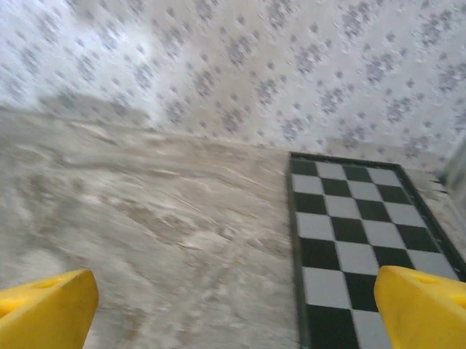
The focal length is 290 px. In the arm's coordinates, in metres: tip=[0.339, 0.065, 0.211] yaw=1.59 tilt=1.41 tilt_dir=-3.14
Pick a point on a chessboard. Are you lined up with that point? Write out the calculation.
Chessboard: at (365, 233)
Going straight down, the gripper lands: below the picture
Gap right in the picture ≈ 0.163 m
Gap up in the picture ≈ 0.176 m
Picture right, in the arm's axes = (cos(yaw), sin(yaw)) = (cos(1.59), sin(1.59)) = (-0.019, 1.000)
Picture up, in the arm's axes = (-sin(yaw), cos(yaw)) = (-1.000, -0.019)
Move = gap right × picture right + gap up × picture up = 0.163 × (-0.019, 1.000) + 0.176 × (-1.000, -0.019) = (-0.179, 0.160) m
Goal = tip + move = (0.339, 0.065) + (-0.179, 0.160) = (0.160, 0.225) m
Length of the move = √((-0.179)² + 0.160²) = 0.240 m
Lined up (within 0.02 m)? 0.240 ≥ 0.02, so no
